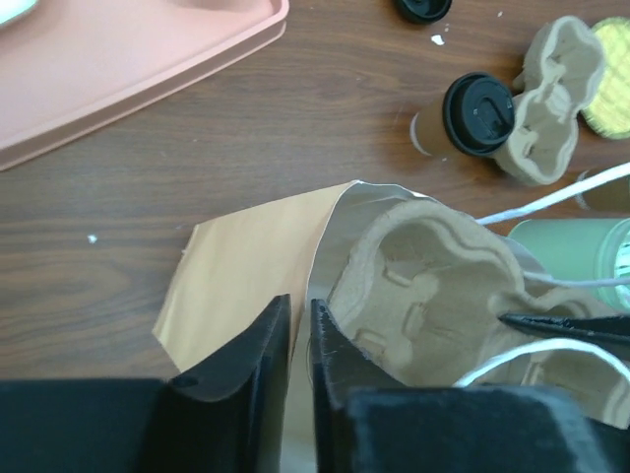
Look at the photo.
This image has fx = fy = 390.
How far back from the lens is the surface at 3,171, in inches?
About 13.9 in

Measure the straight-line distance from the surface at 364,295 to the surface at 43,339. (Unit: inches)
About 14.1 in

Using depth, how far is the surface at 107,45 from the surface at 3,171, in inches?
About 6.0 in

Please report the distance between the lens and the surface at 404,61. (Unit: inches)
About 19.0 in

